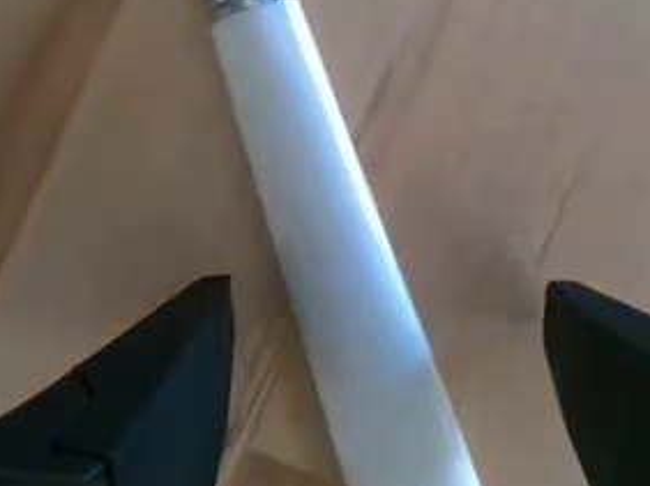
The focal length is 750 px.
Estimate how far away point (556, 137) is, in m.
0.107
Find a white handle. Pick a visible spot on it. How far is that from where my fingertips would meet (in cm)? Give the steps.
Where the fingertips would meet: at (408, 307), depth ~ 10.9 cm
White handle: at (386, 406), depth ~ 10.4 cm
Ahead = object depth - fingertip depth = 10.4 - 10.9 = -0.5 cm
Right of the fingertips ~ -0.4 cm
Down from the fingertips ~ 1.3 cm
Total distance = sqrt(ahead**2 + right**2 + down**2) = sqrt((-0.5)**2 + (-0.4)**2 + 1.3**2) = 1.4 cm
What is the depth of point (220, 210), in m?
0.104
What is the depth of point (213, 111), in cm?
10.3
